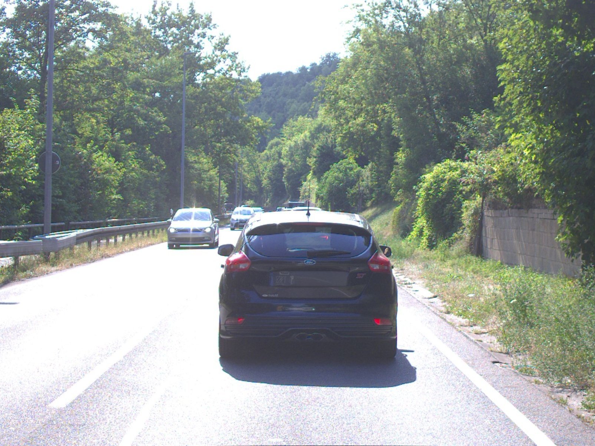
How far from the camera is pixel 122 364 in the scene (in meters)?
12.2

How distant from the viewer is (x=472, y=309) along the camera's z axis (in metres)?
18.5

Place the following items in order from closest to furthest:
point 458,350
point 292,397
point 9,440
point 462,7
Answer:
point 9,440, point 292,397, point 458,350, point 462,7

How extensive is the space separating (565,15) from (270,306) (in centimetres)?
910

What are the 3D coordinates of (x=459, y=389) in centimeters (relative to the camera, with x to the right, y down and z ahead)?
(140, 143, 1105)

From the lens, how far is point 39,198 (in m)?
45.3

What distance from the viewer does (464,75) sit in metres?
54.3

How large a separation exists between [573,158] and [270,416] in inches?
419

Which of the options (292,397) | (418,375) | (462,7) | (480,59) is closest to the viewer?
(292,397)

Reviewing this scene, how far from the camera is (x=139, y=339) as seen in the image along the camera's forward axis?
14455mm

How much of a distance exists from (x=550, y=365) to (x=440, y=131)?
44.3m

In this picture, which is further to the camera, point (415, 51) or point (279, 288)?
point (415, 51)

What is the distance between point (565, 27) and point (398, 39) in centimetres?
3899

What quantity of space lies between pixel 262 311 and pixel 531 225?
1622 centimetres

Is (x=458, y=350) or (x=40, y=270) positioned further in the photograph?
(x=40, y=270)

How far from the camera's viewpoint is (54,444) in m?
8.12

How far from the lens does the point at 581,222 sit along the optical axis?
18757mm

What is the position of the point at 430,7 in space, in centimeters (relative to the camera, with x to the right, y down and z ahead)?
(601, -966, 5734)

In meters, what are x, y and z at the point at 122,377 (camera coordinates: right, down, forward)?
(-1.53, 1.35, 11.21)

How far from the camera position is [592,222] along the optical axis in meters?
18.5

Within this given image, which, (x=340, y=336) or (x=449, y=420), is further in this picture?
(x=340, y=336)

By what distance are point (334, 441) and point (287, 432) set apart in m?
0.45

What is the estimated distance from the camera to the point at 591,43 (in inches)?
737
